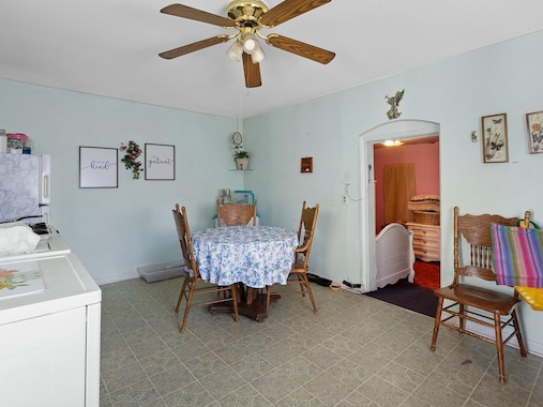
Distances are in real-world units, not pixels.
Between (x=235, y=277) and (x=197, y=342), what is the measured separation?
1.91ft

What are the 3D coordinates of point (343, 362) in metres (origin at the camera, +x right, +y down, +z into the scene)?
(0.51, 1.14, 2.16)

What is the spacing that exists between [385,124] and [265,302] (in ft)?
7.50

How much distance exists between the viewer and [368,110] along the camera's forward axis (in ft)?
10.9

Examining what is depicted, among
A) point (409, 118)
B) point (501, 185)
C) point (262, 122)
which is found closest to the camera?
point (501, 185)

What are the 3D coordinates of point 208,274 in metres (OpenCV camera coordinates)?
(-0.56, 0.63, 2.63)

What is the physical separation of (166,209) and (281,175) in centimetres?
178

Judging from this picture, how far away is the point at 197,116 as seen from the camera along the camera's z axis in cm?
459

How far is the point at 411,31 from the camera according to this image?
7.44 feet

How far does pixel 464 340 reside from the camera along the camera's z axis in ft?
8.14

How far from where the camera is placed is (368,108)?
3330 mm

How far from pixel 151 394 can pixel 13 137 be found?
2.55 metres

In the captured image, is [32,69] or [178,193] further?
[178,193]

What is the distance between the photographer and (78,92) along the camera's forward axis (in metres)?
3.54

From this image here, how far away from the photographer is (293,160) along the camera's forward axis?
4264mm

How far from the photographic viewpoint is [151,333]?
255 centimetres

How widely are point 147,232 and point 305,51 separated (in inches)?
129

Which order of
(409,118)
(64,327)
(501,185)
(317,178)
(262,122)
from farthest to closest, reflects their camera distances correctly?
(262,122) → (317,178) → (409,118) → (501,185) → (64,327)

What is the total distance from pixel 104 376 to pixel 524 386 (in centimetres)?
270

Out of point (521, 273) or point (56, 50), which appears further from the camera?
point (56, 50)

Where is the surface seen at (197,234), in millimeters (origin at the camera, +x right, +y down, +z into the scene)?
(-738, 301, 2935)

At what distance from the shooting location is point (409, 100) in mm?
2990

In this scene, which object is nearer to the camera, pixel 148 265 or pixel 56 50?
pixel 56 50
